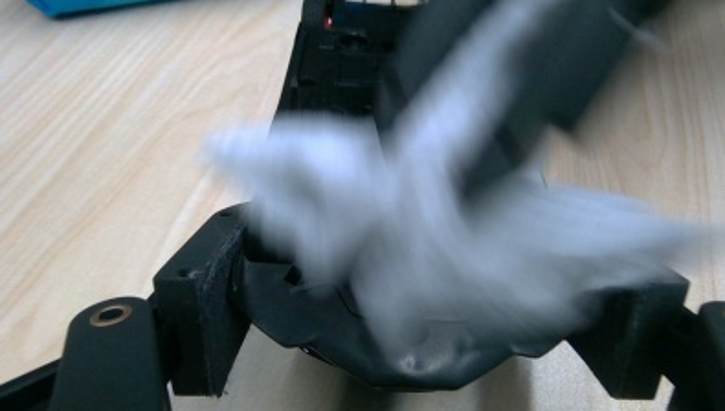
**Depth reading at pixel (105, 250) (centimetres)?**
The camera sees pixel (105, 250) at a depth of 13.8 centimetres.

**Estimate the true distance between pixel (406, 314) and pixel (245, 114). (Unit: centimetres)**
Between pixel (406, 314) and pixel (245, 114), the distance is 13.3 centimetres.

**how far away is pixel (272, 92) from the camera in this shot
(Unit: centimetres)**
Pixel (272, 92) sits 17.6 centimetres from the camera.

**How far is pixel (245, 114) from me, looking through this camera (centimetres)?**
The estimated depth of pixel (245, 114) from the camera is 17.0 centimetres.

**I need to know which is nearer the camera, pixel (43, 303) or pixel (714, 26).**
Between pixel (714, 26) and pixel (43, 303), the nearer to the camera turns out to be pixel (43, 303).

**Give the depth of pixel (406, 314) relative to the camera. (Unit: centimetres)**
From the viewpoint of this photo, pixel (406, 314) is 6.4 centimetres away.

